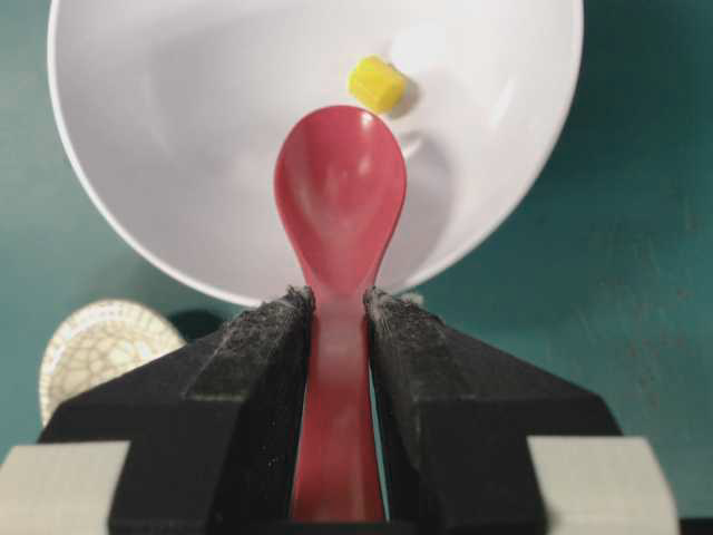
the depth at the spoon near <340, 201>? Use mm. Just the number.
199

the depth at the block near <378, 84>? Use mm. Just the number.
239

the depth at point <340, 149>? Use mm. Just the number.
212

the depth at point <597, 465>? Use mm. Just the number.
74

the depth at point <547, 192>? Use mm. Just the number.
254

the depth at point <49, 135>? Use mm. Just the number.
292

